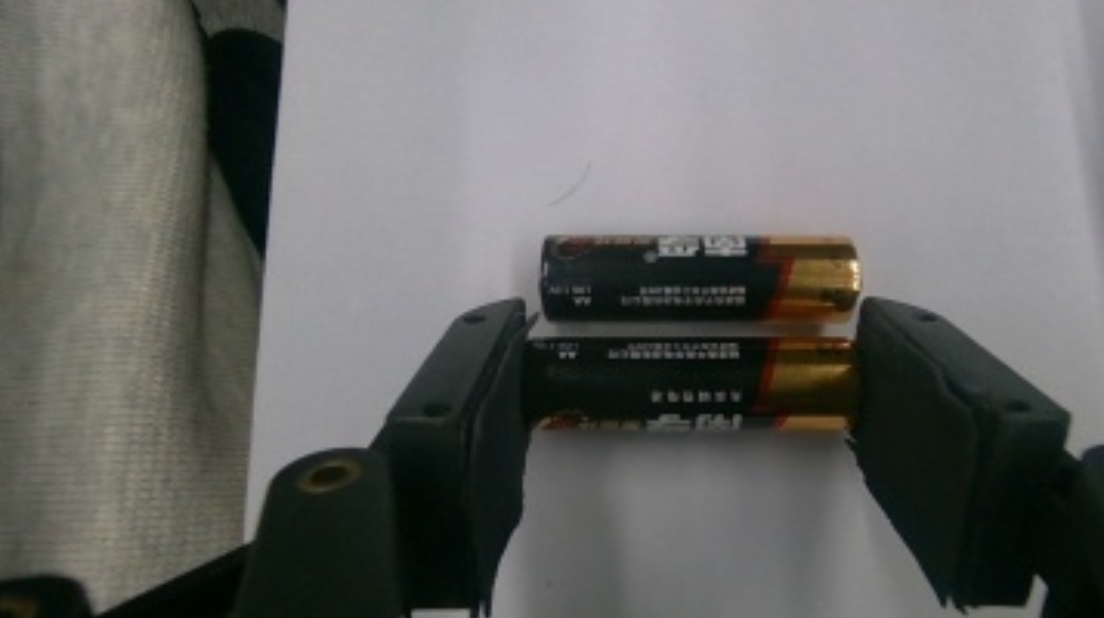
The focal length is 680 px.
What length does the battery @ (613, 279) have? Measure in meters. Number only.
0.047
